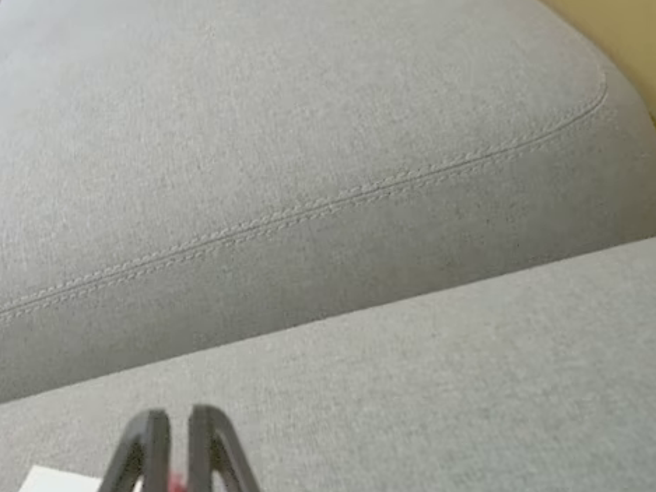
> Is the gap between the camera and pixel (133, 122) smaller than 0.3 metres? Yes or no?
No
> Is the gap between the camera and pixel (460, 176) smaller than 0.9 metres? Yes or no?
Yes
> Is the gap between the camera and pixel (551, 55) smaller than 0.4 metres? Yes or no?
No
